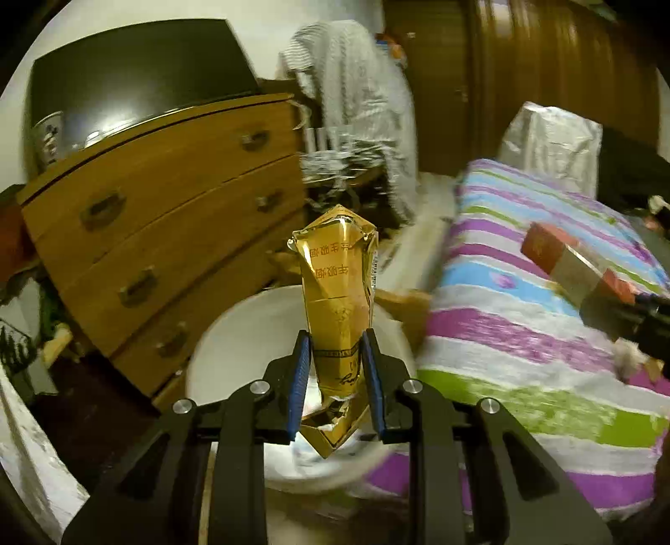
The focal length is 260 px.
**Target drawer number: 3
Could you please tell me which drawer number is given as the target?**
Drawer number 3

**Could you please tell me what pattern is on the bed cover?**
It has stripes in purple, green, blue and white.

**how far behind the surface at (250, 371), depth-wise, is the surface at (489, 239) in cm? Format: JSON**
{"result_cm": 10.9}

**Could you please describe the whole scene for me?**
A black gripper holds a crumpled gold wrapper above a white bin in what looks like a bedroom. A wooden chest of drawers stands on the left, and a bed with a colourful cover is on the right. Behind them, striped fabric is draped over a piece of furniture near a brown door.

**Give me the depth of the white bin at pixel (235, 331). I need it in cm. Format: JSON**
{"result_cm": 30.9}

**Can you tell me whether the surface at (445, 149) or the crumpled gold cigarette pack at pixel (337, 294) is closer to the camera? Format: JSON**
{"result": "crumpled gold cigarette pack at pixel (337, 294)"}

